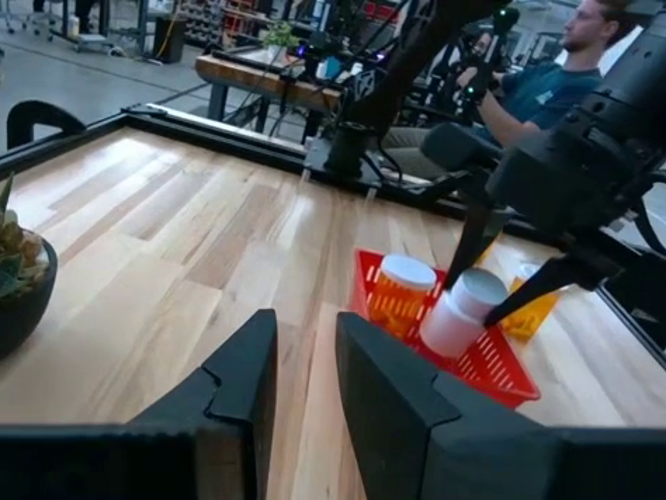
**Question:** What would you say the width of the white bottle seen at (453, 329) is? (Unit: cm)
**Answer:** 3.6

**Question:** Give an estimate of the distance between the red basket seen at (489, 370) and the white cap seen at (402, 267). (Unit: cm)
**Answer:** 9.9

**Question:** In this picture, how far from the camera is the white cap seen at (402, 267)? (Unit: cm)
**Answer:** 36.6

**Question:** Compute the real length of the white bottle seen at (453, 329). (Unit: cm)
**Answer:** 7.1

